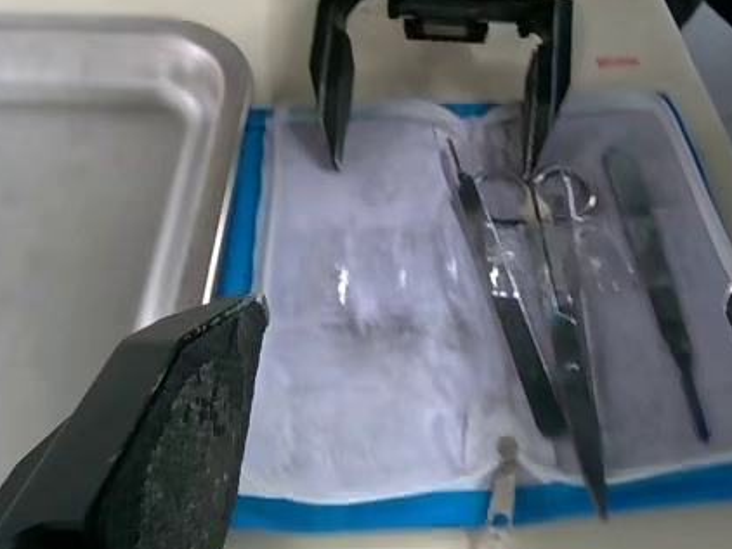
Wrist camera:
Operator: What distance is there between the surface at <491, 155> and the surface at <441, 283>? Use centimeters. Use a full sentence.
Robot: The 3D distance between the surface at <491, 155> and the surface at <441, 283> comes to 6.5 cm.
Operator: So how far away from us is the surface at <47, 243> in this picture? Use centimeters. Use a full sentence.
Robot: The distance from the camera to the surface at <47, 243> is 26.8 cm.
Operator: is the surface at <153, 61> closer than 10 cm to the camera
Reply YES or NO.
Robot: NO
